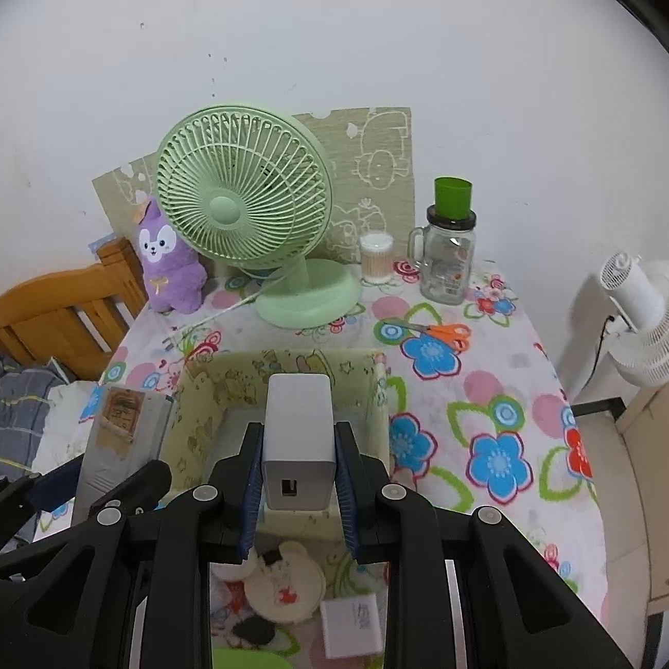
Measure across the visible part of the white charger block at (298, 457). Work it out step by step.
True span ≈ 5.8 cm
Opposite edges: (298, 373), (298, 511)
Apparent span = 511 − 373 = 138 px
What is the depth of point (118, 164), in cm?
45.0
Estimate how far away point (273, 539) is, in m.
0.27
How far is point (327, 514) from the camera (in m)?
0.19
